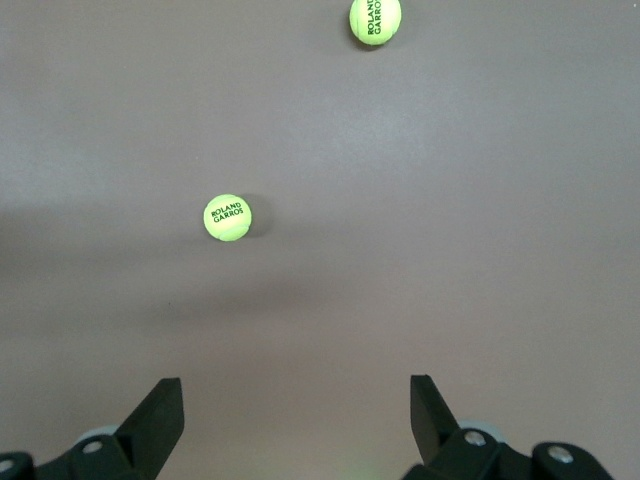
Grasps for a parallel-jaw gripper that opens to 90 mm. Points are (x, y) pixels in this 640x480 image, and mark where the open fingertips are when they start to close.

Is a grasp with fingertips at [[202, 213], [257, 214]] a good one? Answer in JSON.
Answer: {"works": true}

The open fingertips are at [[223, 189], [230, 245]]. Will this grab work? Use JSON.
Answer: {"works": true}

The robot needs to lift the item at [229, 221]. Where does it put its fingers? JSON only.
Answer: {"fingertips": [[215, 190], [243, 243]]}

